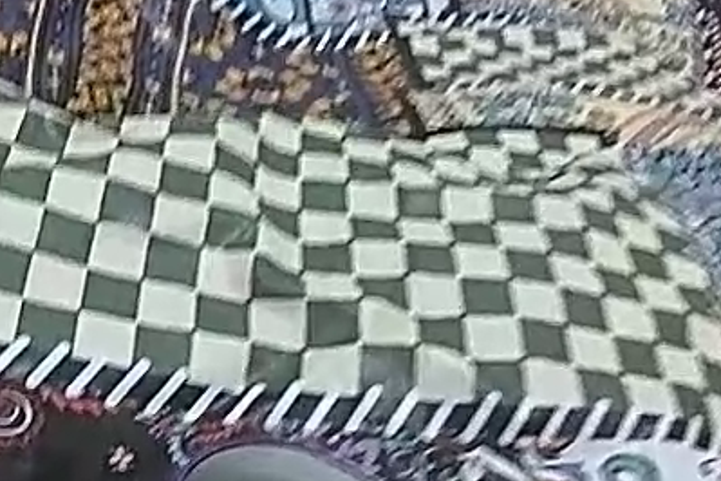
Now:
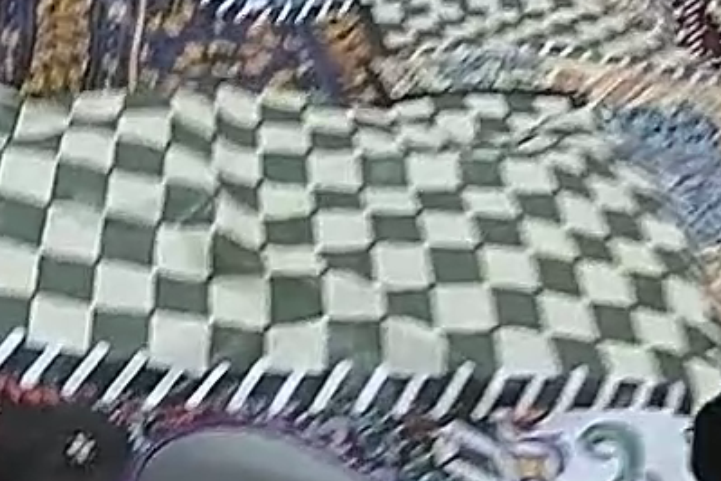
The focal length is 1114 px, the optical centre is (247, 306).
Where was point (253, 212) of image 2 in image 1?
[293, 237]
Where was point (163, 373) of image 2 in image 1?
[203, 389]
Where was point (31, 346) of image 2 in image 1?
[76, 359]
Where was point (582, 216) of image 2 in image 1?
[609, 252]
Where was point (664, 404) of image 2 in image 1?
[682, 437]
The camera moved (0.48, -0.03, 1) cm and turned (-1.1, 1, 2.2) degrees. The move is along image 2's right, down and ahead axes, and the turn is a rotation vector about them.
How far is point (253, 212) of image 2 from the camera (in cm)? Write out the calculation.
Same point in image 1: (293, 237)
Lens distortion: small
Without the rotation = (293, 237) rotated by (1.1, -1, -2.2) degrees = (270, 214)
Parallax in x = 270 − 253 = 17 px
Pixels from centre = 270 − 247 = 23 px
Depth = (focal length × move right − pixels from centre × move ahead) / parallax = (1114 × 0.48 − 23 × 1) / 17 = (534.72 − 23) / 17 = 511.72 / 17 = 30.1 cm
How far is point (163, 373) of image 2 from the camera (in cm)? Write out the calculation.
Same point in image 1: (203, 389)
Lens distortion: small
Without the rotation = (203, 389) rotated by (1.1, -1, -2.2) degrees = (186, 370)
Parallax in x = 186 − 163 = 23 px
Pixels from centre = 186 − 247 = -61 px
Depth = (focal length × move right − pixels from centre × move ahead) / parallax = (1114 × 0.48 − (-61) × 1) / 23 = (534.72 − (-61)) / 23 = 595.72 / 23 = 25.9 cm
